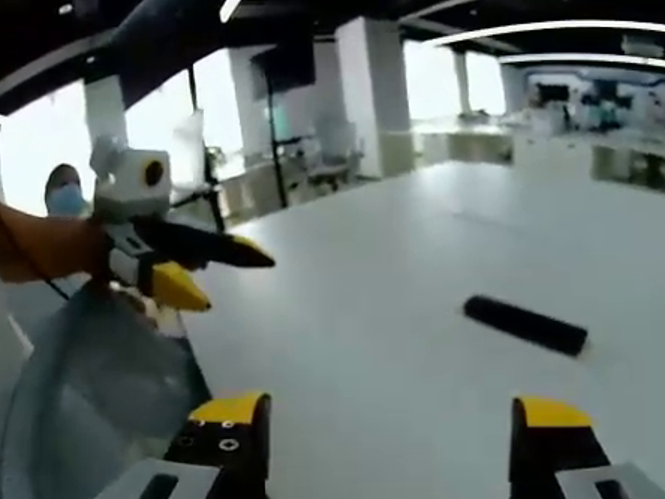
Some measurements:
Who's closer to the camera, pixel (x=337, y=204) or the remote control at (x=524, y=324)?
The remote control at (x=524, y=324) is the nearer one.
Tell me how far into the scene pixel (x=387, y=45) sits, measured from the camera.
About 346.9 cm.
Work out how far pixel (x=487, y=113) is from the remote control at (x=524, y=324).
roughly 465.2 cm
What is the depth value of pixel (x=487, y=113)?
Somewhere near 392.1 cm.
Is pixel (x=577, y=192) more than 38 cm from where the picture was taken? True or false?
True.
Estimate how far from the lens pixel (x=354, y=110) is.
Depth: 388.7 cm.
